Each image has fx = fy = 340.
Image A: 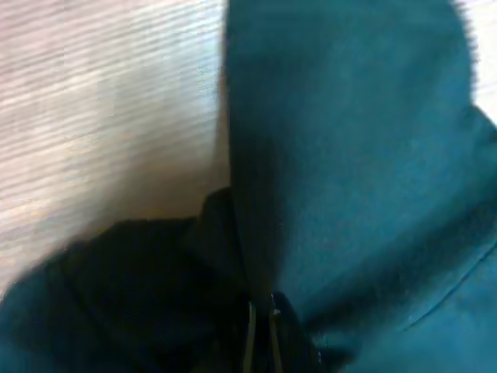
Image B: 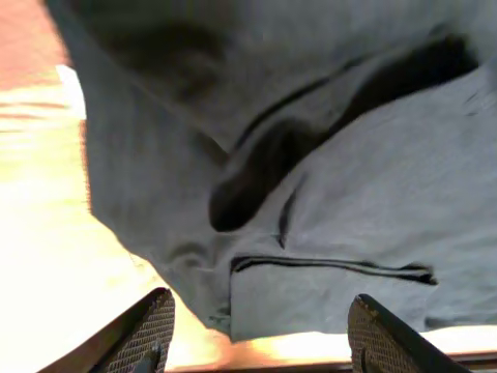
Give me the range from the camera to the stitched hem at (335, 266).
around 0.261 m

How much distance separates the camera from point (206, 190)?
around 0.213 m

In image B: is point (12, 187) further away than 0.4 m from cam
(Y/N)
N

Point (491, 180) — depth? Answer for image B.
around 0.199 m

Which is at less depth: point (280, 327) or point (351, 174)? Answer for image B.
point (351, 174)

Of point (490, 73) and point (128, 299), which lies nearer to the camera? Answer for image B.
point (490, 73)

